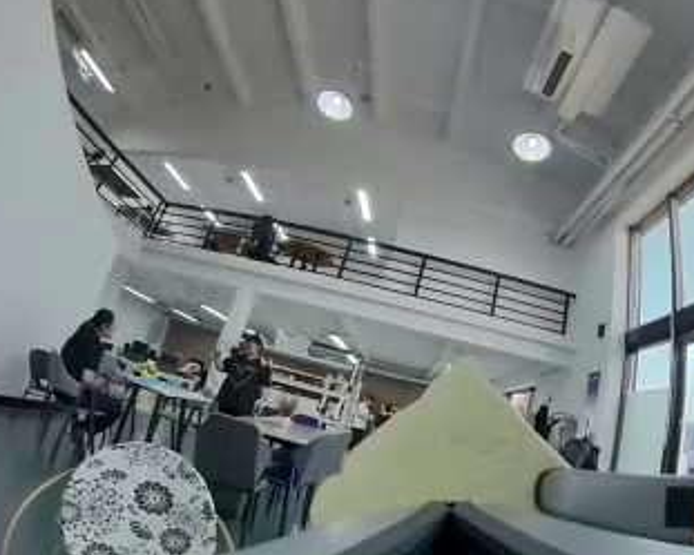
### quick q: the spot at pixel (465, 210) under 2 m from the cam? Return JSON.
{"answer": false}

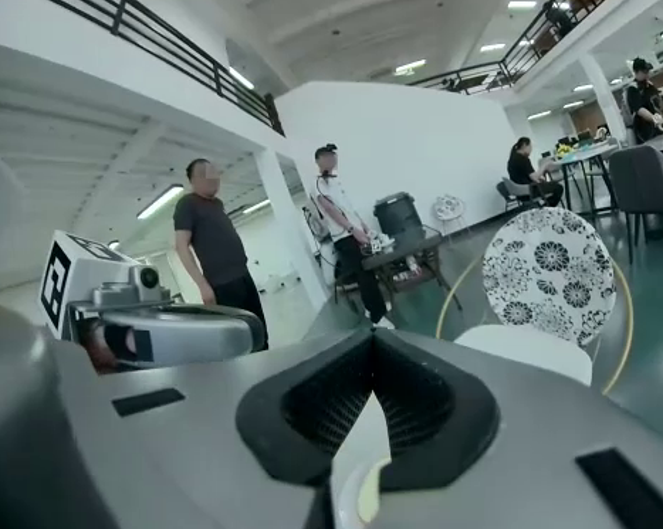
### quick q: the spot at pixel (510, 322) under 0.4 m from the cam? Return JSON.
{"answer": false}

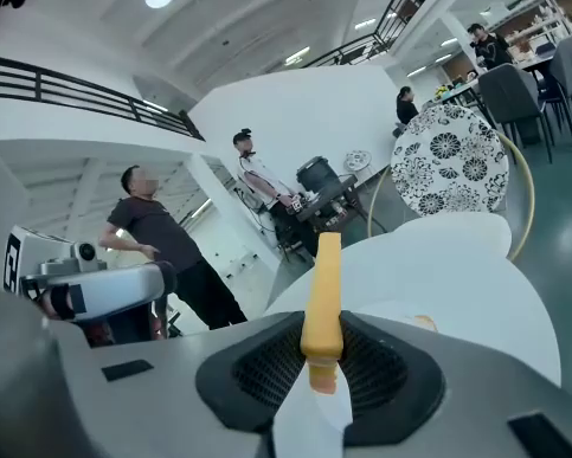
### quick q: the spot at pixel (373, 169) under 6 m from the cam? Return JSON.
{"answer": true}

